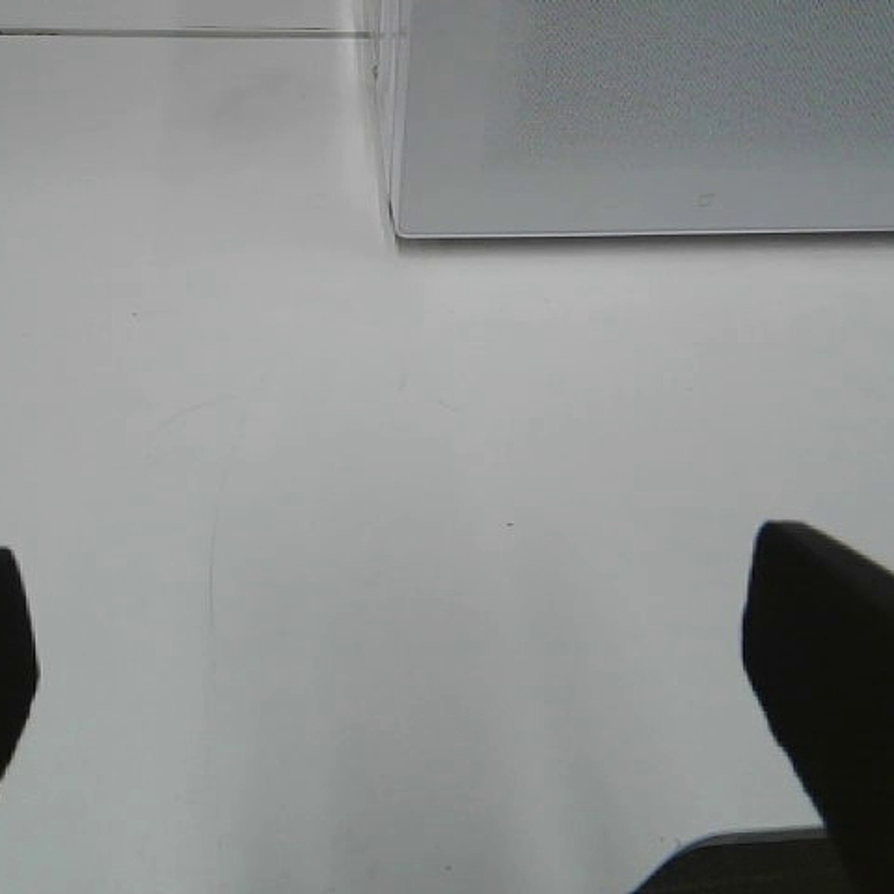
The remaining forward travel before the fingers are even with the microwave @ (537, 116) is 380 millimetres.
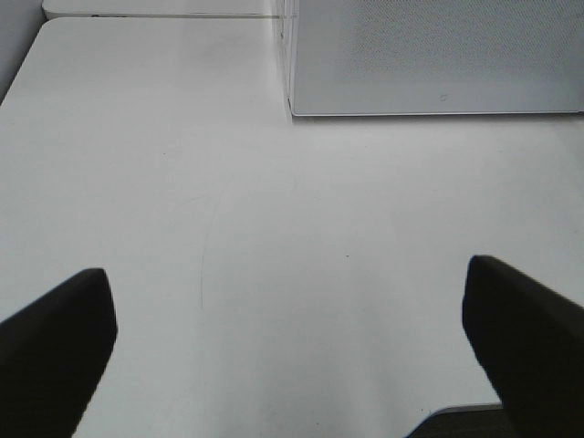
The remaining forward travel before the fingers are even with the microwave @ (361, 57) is 382 millimetres.
